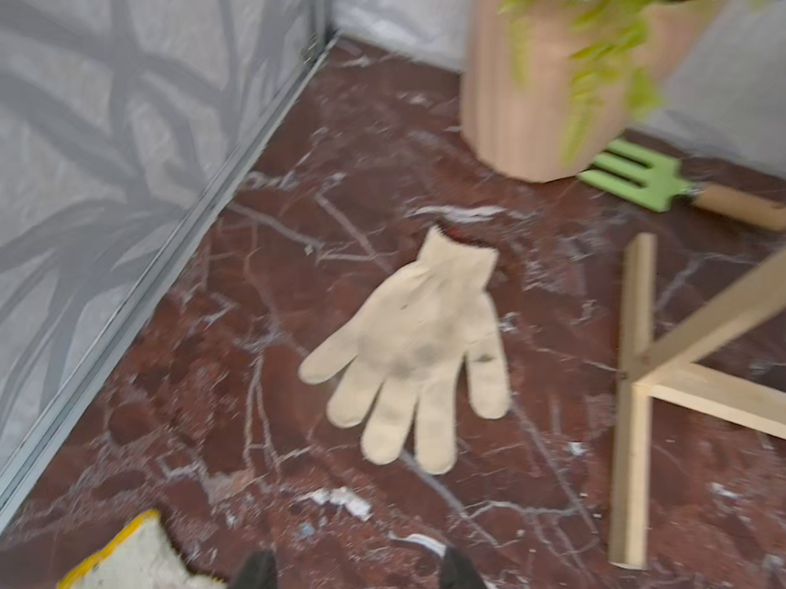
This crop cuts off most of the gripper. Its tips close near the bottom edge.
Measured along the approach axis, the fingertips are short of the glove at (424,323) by 27.7 cm.
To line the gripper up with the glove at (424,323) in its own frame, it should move 6.1 cm to the right and 8.4 cm down.
